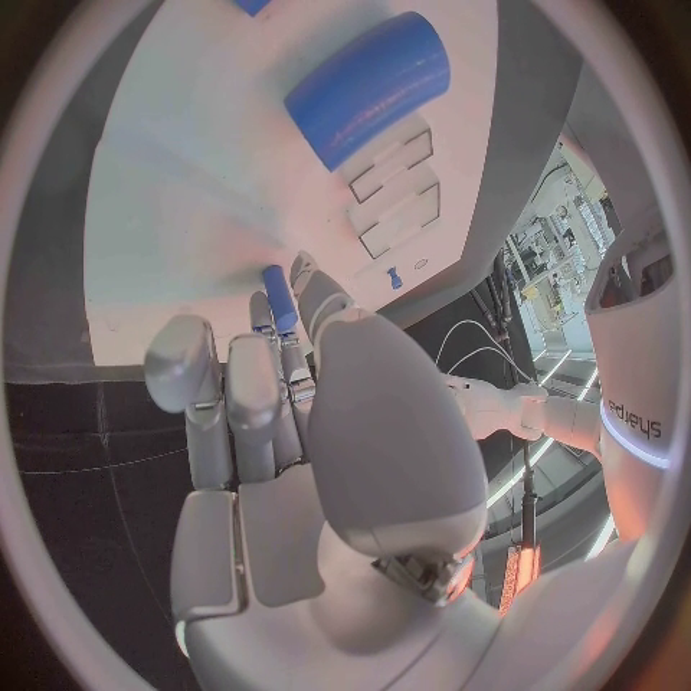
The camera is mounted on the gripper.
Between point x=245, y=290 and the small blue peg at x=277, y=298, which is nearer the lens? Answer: The small blue peg at x=277, y=298 is closer to the camera.
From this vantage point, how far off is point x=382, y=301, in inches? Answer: About 13.0 inches from the camera.
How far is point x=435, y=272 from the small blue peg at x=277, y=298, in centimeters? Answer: About 28.9 centimeters.
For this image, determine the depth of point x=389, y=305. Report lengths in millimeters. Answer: 377 millimeters or so.
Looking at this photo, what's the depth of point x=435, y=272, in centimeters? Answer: 30.8 centimeters from the camera.
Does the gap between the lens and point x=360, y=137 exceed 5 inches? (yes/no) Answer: no
